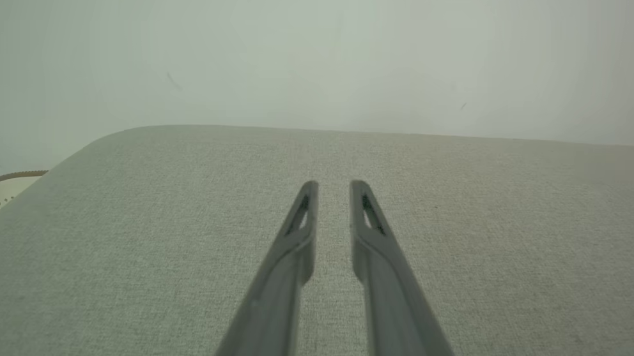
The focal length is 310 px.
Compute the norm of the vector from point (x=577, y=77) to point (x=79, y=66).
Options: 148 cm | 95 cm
95 cm
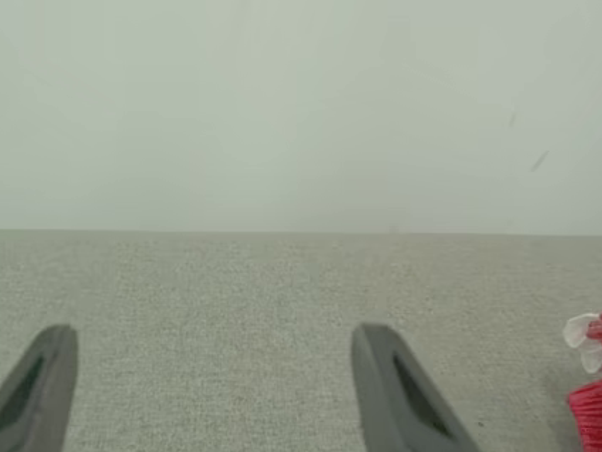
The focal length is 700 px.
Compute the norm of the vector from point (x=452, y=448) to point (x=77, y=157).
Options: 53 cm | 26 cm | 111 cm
53 cm
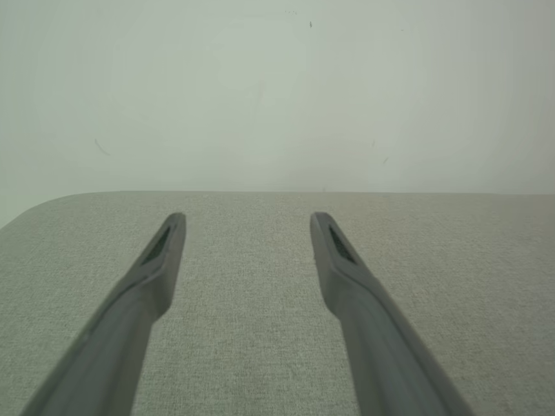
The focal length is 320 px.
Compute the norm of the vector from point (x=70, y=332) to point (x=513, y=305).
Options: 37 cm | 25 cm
37 cm
